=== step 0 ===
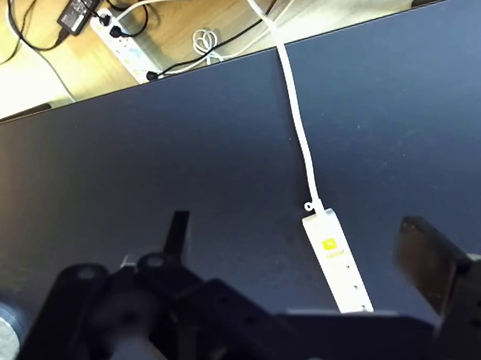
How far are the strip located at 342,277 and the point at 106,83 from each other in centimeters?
Approximately 116.8 cm.
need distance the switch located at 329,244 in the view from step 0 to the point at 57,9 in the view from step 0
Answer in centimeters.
Approximately 127.5 cm.
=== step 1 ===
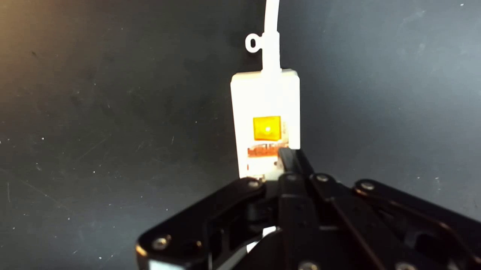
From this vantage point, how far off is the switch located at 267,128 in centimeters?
Approximately 20.1 cm.
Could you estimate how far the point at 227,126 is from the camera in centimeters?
Approximately 25.1 cm.
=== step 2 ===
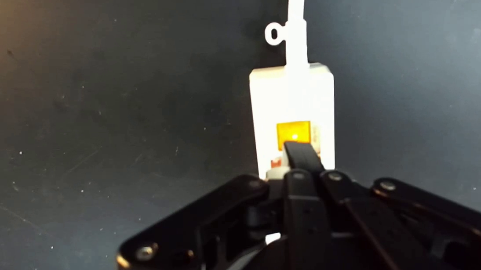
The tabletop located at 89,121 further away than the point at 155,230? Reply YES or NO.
YES.
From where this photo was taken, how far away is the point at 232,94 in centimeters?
Approximately 23.3 cm.
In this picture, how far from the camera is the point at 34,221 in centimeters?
Approximately 28.8 cm.
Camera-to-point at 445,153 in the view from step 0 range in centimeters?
Approximately 57.7 cm.
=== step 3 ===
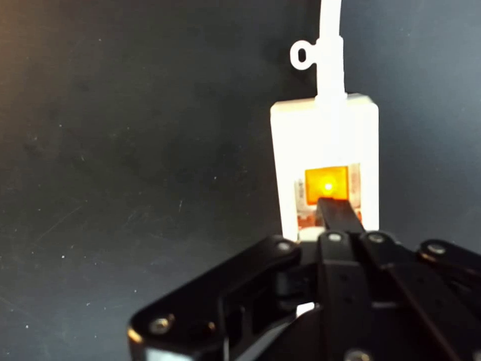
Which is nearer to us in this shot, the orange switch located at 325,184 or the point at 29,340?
The orange switch located at 325,184.
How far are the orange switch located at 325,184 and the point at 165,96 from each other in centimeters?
Approximately 10.2 cm.
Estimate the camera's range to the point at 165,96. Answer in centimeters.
Approximately 20.9 cm.
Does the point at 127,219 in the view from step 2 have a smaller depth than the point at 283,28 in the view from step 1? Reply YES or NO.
NO.
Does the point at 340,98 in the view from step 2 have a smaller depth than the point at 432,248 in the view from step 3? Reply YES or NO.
NO.
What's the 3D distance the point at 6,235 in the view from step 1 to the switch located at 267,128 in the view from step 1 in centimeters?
Approximately 33.7 cm.
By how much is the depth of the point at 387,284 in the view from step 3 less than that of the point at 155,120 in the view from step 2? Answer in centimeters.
14.3 cm.
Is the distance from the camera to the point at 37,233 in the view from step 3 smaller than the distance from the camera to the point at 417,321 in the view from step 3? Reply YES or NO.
NO.
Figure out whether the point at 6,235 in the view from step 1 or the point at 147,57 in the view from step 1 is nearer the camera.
The point at 147,57 in the view from step 1.
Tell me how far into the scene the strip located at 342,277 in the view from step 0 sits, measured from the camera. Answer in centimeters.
Approximately 61.5 cm.
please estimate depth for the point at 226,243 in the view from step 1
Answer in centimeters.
Approximately 10.9 cm.
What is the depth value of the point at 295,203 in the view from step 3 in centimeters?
Approximately 17.7 cm.
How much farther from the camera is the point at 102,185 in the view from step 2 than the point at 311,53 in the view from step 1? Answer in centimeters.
4.8 cm.
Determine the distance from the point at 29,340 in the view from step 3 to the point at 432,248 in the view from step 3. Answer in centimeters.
Approximately 29.8 cm.
